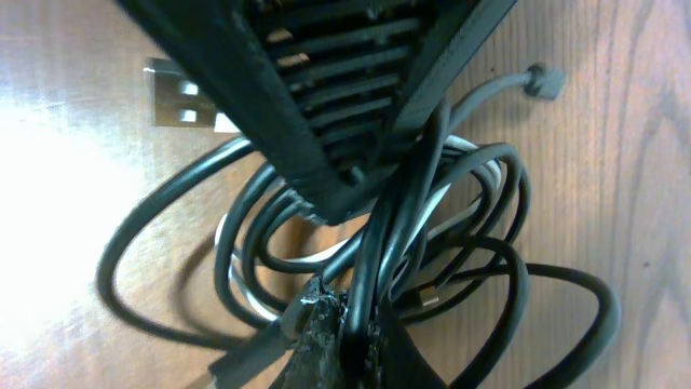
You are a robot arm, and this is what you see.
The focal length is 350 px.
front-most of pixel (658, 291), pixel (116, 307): pixel (116, 307)
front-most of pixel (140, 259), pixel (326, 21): pixel (326, 21)
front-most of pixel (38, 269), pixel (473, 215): pixel (38, 269)
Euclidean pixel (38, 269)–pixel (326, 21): 14.6 centimeters
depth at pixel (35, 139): 12.5 centimeters
